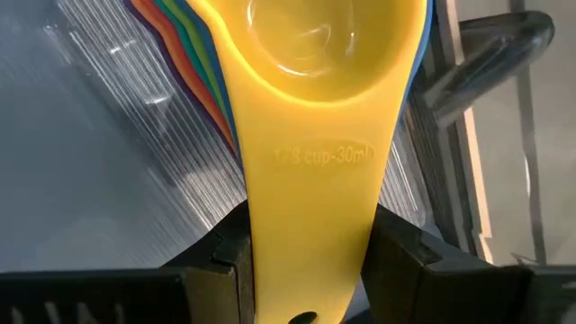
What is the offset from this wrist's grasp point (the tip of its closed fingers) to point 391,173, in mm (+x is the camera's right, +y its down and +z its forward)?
(51, -13, 62)

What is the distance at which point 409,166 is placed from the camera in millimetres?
173

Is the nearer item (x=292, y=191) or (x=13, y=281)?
(x=13, y=281)

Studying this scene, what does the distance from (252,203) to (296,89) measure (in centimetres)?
2.8

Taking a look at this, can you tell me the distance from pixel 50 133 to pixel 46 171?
17mm

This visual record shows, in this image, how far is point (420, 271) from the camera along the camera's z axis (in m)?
0.062

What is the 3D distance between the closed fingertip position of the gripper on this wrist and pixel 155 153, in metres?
0.078

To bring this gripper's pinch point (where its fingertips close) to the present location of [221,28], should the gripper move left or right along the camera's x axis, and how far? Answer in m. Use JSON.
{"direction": "left", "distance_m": 0.023}

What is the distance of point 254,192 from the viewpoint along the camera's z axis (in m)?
0.069

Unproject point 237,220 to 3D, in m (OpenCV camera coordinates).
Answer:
(-0.014, 0.016, 0.081)

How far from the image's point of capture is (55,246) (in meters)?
0.132

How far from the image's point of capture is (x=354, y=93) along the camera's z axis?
63 millimetres

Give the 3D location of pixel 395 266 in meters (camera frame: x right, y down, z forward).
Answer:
(0.027, 0.026, 0.072)

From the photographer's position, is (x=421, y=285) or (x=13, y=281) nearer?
(x=13, y=281)

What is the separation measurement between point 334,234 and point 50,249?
0.133 m

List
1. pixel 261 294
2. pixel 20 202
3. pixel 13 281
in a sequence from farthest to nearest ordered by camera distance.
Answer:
pixel 20 202, pixel 261 294, pixel 13 281

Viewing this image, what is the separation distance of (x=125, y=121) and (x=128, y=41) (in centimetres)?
3.3

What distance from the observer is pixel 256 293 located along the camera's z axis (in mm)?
84

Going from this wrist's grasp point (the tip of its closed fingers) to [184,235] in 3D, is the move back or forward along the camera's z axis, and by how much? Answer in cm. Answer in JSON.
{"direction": "forward", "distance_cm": 4.0}

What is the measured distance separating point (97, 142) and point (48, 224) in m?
0.044

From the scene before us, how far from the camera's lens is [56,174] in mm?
124

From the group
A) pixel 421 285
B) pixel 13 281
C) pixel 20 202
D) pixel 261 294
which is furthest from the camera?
pixel 20 202

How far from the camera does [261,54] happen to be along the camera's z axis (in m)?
0.062

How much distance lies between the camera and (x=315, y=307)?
0.296ft

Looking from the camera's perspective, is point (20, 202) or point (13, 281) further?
point (20, 202)

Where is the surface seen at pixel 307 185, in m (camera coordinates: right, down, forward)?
(0.005, 0.005, 0.070)

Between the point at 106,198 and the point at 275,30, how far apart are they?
0.115m
